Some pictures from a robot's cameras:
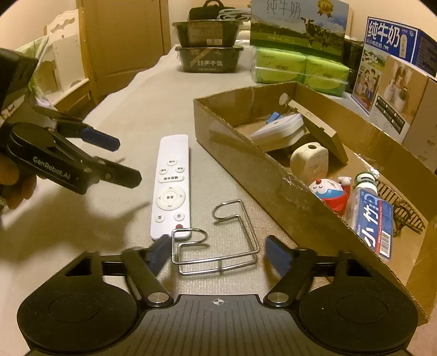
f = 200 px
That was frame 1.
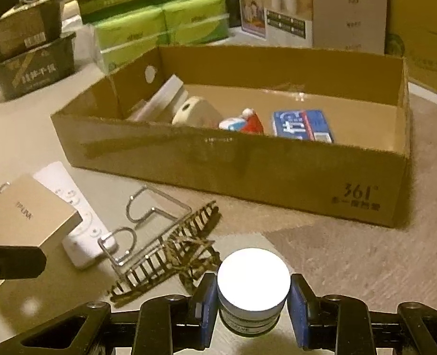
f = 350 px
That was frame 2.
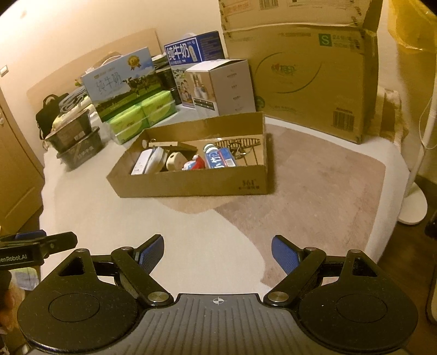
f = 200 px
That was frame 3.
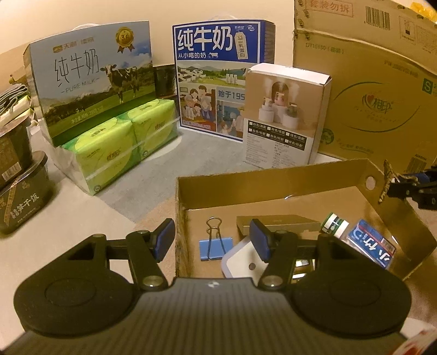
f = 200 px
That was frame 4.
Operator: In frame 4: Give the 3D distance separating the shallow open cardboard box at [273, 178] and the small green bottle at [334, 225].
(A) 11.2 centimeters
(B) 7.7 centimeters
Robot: (A)
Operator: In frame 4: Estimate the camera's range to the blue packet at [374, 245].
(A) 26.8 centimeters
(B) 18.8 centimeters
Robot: (B)
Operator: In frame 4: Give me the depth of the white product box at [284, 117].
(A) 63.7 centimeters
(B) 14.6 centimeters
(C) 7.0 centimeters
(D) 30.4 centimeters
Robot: (D)
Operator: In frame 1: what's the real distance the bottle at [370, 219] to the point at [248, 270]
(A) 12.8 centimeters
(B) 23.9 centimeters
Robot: (A)
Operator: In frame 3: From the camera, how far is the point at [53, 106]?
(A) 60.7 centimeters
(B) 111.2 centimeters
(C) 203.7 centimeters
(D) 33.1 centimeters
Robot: (B)
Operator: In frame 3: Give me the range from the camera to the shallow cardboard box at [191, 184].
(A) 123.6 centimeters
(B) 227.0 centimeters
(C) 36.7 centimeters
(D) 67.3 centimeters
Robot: (C)
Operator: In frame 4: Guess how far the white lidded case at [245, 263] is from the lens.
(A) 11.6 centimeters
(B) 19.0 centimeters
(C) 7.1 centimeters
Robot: (B)
